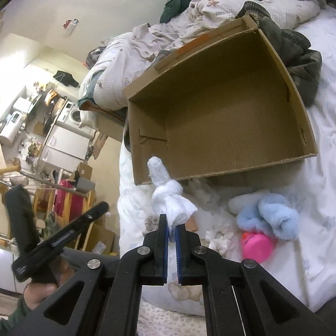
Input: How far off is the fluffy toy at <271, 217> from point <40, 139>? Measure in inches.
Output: 133.2
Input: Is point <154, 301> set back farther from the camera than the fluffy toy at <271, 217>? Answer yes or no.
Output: Yes
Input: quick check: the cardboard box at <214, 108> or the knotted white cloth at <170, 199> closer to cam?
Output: knotted white cloth
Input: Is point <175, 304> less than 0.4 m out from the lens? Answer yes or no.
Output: Yes
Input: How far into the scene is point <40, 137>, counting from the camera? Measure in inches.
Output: 90.0
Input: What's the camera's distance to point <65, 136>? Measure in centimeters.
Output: 232.5
